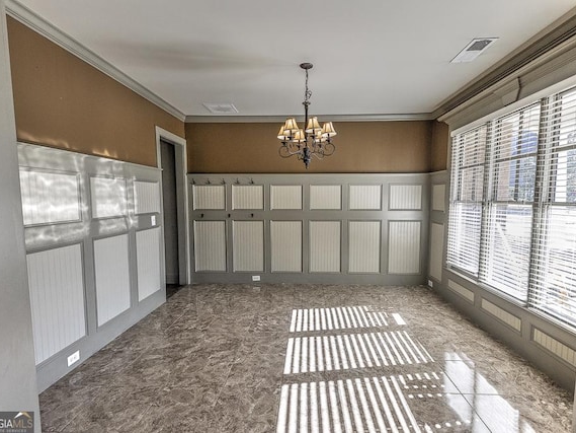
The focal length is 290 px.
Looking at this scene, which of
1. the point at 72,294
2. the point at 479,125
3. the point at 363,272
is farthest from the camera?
the point at 363,272

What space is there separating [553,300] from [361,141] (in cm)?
344

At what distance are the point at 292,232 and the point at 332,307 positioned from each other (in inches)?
61.7

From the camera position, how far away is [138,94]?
3.73m

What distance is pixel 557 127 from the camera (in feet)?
7.95

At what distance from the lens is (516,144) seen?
288cm

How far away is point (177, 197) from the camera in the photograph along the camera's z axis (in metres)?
5.15

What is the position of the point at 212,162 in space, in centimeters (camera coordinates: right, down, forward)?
(-136, -96, 525)

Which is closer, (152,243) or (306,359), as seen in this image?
(306,359)

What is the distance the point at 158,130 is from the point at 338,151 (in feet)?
9.44

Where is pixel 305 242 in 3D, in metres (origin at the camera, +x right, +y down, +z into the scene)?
(0.31, 0.47, 5.14)

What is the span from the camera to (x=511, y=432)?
1883 millimetres

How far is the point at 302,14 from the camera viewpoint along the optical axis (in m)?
2.21

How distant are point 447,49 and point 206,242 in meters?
4.42

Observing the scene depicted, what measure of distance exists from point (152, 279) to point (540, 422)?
4.14m

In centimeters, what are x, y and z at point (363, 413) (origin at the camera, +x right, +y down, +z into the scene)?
(55, 141, 208)

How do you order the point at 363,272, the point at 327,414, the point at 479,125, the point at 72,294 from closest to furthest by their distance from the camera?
the point at 327,414 → the point at 72,294 → the point at 479,125 → the point at 363,272

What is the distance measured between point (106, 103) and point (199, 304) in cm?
279

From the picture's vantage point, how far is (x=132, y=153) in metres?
3.59

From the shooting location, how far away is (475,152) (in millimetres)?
3639

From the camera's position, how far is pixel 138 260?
365 centimetres

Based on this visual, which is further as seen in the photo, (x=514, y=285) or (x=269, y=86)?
(x=269, y=86)
